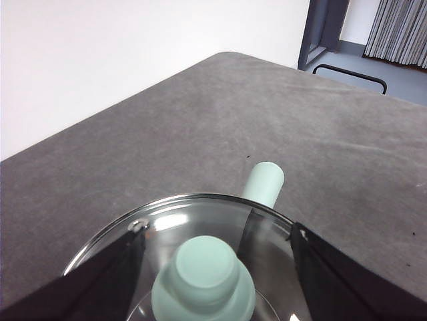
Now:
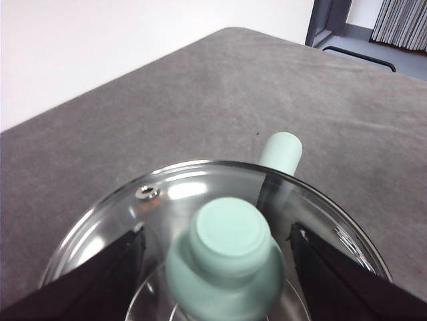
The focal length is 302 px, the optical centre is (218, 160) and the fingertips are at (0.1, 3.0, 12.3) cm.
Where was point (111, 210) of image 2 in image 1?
[107, 240]
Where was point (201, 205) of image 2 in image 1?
[182, 242]
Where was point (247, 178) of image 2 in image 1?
[231, 209]
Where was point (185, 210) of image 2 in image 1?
[173, 239]
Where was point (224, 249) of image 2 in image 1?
[198, 282]
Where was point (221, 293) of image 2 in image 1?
[198, 317]
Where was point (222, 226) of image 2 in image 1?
[197, 262]
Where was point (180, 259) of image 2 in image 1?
[163, 289]
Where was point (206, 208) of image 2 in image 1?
[184, 246]
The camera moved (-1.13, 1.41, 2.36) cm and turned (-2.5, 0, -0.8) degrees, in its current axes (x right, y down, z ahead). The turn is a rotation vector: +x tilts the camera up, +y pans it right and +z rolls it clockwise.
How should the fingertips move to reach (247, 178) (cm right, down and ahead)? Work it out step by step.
Same point in image 1: (231, 209)
Lens distortion: small
Without the rotation = (231, 209) rotated by (2.5, 0, 0.8) degrees = (230, 196)
Disparity in y = 196 − 178 = 18 px
Pixels from centre = 196 − 160 = 36 px
Depth = (focal length × move down − pixels from centre × move ahead) / disparity = (302 × 1.41 − 36 × 2.36) / 18 = (425.82 − 84.96) / 18 = 340.86 / 18 = 18.9 cm
Right of the camera = (x − centre x) × depth / focal length = (247 − 218) × 18.9 / 302 = 1.8 cm
Down from the camera = (y − centre y) × depth / focal length = (178 − 160) × 18.9 / 302 = 1.1 cm
Offset = (right, down, depth) − fingertips = (1.8, 1.1, 18.9) − (0.1, 3.0, 12.3) = (1.7, -1.9, 6.6) cm
Is that point where the fingertips would close? no
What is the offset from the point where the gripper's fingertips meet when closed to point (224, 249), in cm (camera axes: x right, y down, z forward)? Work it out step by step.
Same point in image 1: (198, 282)
Lens distortion: small
Without the rotation = (198, 282) rotated by (2.5, 0, 0.8) degrees = (197, 267)
Disparity in x = 197 − 224 = -27 px
Pixels from centre = 197 − 218 = -21 px
Depth = (focal length × move right − pixels from centre × move ahead) / disparity = (302 × (-1.13) − (-21) × 2.36) / (-27) = (-341.26 − (-49.56)) / (-27) = -291.7 / (-27) = 10.8 cm
Right of the camera = (x − centre x) × depth / focal length = (224 − 218) × 10.8 / 302 = 0.2 cm
Down from the camera = (y − centre y) × depth / focal length = (249 − 160) × 10.8 / 302 = 3.2 cm
Offset = (right, down, depth) − fingertips = (0.2, 3.2, 10.8) − (0.1, 3.0, 12.3) = (0.1, 0.2, -1.5) cm
Is that point where the fingertips would close? yes
